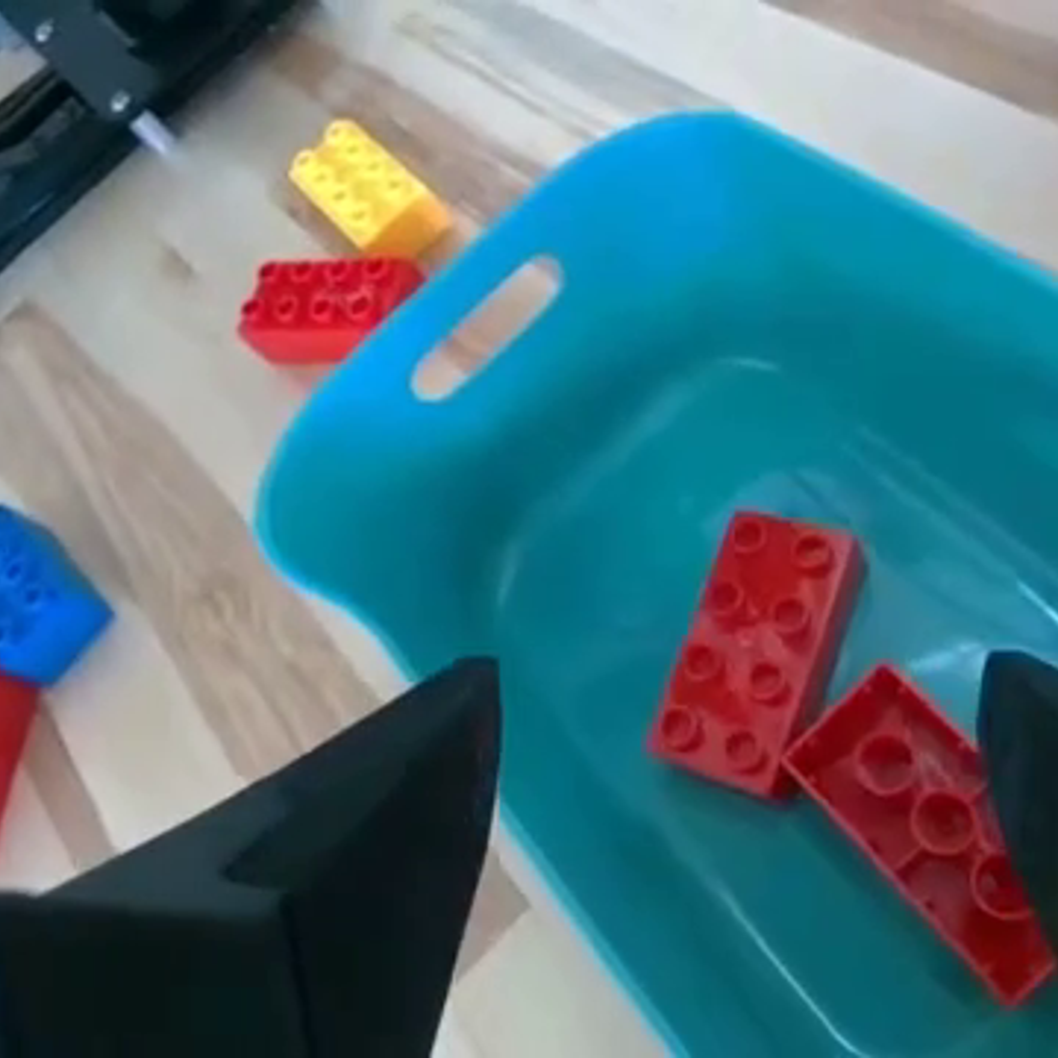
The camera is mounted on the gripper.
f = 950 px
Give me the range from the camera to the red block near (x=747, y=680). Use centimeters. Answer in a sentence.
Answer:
Along the camera's viewing axis, the red block near (x=747, y=680) is 21.7 cm out.
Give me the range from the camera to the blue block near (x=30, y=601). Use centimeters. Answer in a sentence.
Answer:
Along the camera's viewing axis, the blue block near (x=30, y=601) is 30.9 cm out.
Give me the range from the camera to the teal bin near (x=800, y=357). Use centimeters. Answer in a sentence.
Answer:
Along the camera's viewing axis, the teal bin near (x=800, y=357) is 26.0 cm out.
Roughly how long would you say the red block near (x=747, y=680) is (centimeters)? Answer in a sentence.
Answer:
Based on the photo, the length of the red block near (x=747, y=680) is estimated at 6.2 cm.
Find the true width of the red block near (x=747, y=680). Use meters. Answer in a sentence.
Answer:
The physical width of the red block near (x=747, y=680) comes out to 0.033 m.
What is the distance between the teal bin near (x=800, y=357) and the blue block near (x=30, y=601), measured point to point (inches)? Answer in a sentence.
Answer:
The blue block near (x=30, y=601) lies at a distance from the teal bin near (x=800, y=357) of about 10.2 in.
